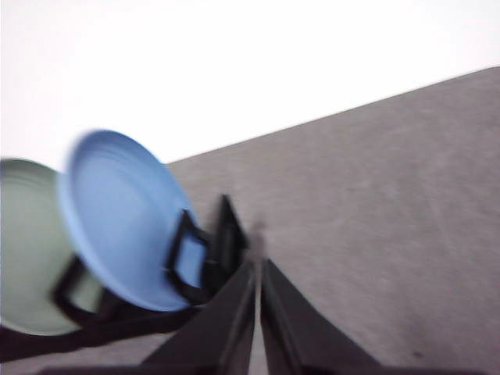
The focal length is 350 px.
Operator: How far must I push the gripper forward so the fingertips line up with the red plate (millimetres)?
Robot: Not in the image.
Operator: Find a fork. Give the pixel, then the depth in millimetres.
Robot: No fork in view.
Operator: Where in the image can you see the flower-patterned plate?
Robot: Can't see any flower-patterned plate.
